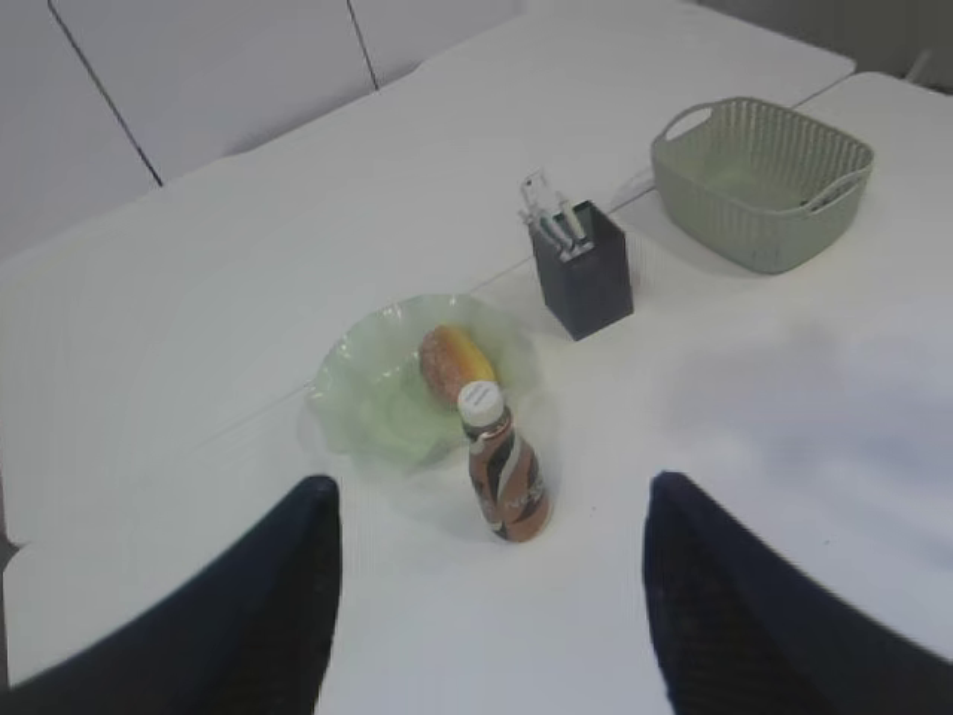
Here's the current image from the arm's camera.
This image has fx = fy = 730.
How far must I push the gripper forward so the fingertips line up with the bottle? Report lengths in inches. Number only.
14.9
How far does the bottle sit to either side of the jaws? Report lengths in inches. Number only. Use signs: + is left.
-0.6
